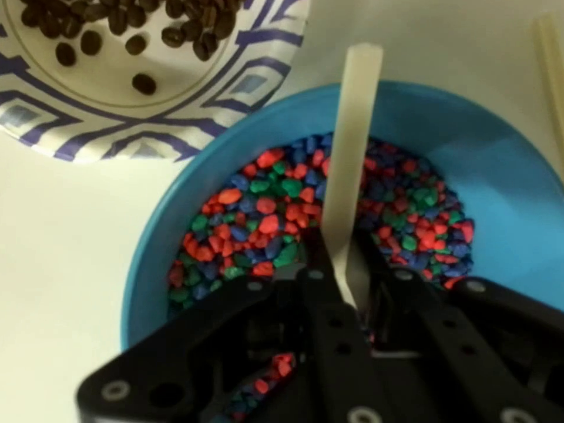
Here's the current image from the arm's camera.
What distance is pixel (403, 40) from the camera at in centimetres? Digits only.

21.2

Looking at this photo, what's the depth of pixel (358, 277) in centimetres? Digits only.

15.2

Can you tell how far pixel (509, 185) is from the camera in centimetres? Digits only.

17.5

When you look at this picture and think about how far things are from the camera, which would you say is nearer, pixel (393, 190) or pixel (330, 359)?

pixel (330, 359)

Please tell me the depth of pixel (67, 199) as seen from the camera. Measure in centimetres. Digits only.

19.5

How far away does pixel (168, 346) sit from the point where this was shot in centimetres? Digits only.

9.4

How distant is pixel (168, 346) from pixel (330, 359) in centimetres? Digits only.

3.6

